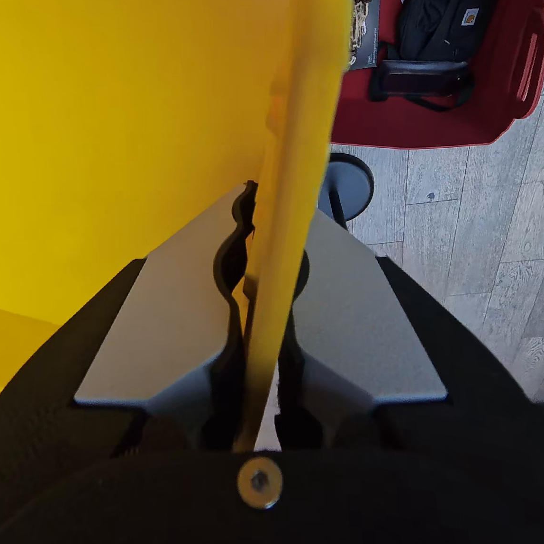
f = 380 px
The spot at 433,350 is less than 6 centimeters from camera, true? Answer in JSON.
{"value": false}
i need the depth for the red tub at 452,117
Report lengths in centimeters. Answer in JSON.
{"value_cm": 83.9}
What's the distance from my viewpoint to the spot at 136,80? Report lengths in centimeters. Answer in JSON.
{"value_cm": 13.7}
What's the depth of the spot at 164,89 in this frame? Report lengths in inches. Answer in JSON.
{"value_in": 5.4}
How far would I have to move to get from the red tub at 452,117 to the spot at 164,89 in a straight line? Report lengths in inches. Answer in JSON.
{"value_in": 34.8}
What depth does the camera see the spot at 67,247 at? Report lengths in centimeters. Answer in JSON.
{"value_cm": 20.7}
